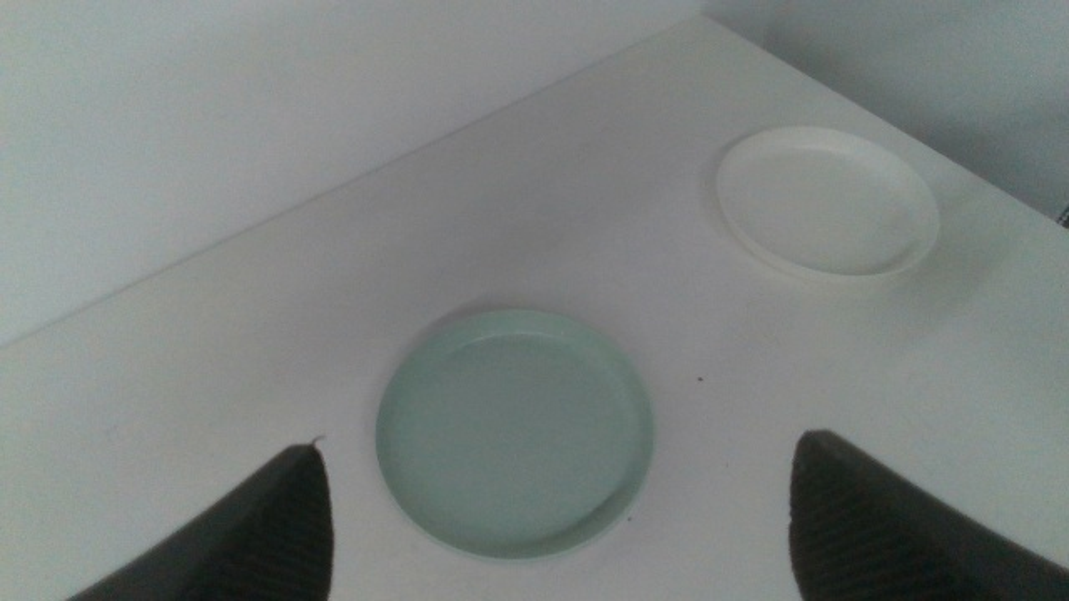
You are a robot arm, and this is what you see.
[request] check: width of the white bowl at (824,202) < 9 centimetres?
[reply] no
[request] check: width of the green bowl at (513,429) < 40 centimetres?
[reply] yes
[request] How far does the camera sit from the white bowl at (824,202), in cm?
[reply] 68.2 centimetres
